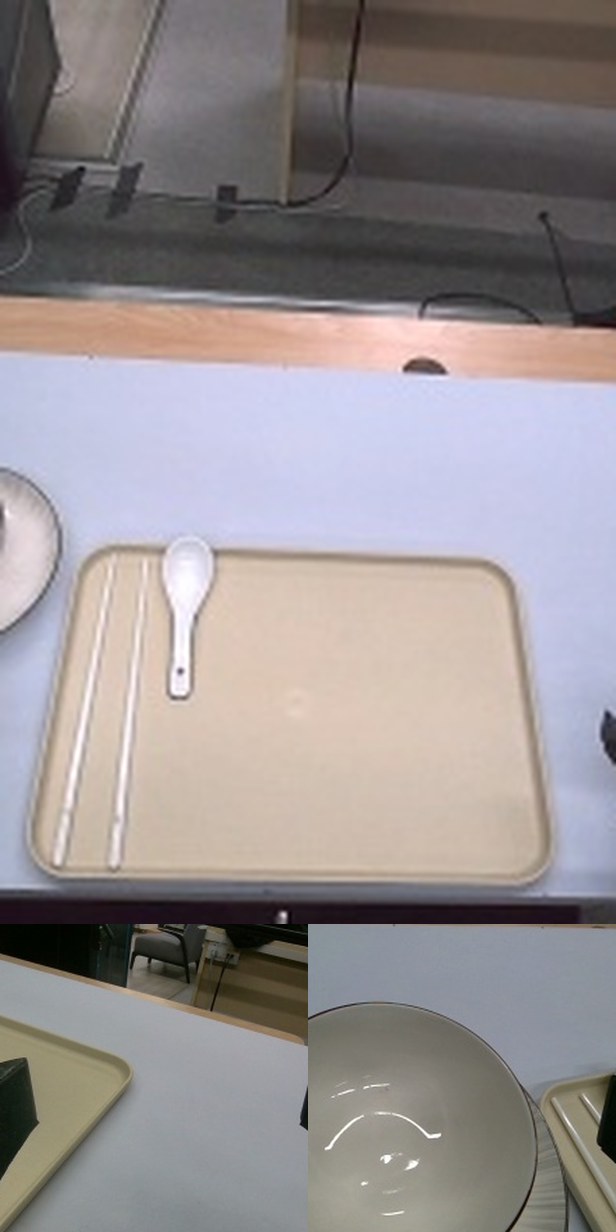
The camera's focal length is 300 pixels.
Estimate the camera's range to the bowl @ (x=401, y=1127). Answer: 18.3 cm
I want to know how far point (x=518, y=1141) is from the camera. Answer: 13.3 cm
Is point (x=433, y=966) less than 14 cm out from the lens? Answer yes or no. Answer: No
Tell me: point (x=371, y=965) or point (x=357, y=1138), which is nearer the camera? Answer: Point (x=357, y=1138)
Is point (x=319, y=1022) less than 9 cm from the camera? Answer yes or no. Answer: No
